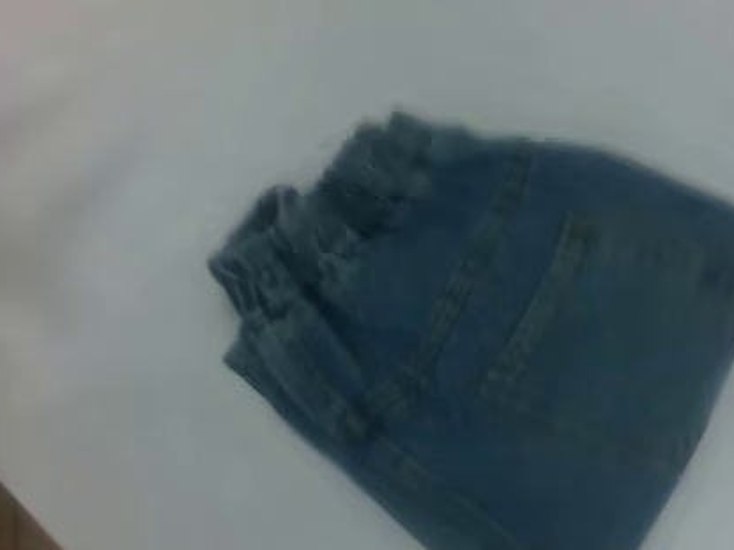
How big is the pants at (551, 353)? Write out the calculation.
Physical size ≈ 26.3 cm
Endpoints: (323, 171), (687, 462)
Size in pixels = √((687 − 323)² + (462 − 171)²) = 466 px
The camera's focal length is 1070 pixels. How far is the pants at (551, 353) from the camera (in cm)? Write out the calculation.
Depth = focal length × physical size ÷ size in pixels = 1070 × 26.3 ÷ 466 = 60.4 cm
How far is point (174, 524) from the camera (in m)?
0.58
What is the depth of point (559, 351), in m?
0.59
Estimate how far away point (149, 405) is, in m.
0.60
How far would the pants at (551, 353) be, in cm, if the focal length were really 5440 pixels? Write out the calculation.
Depth = focal length × physical size ÷ size in pixels = 5440 × 26.3 ÷ 466 = 307.0 cm
